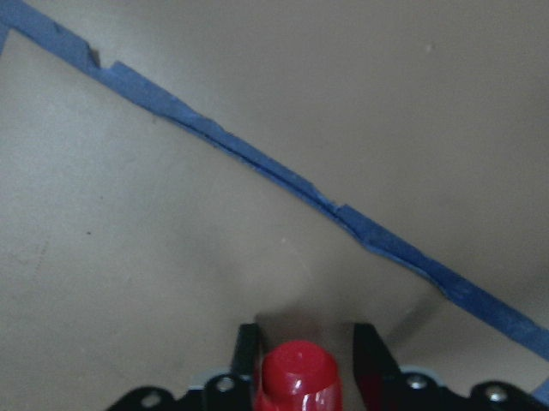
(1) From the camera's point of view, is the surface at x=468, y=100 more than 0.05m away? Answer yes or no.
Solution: Yes
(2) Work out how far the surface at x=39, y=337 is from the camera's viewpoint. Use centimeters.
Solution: 17.1cm
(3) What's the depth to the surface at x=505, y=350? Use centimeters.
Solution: 14.5cm
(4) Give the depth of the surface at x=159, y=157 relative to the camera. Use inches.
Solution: 5.5in
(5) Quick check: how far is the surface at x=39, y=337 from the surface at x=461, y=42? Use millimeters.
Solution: 196mm
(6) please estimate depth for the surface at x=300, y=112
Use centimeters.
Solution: 12.9cm
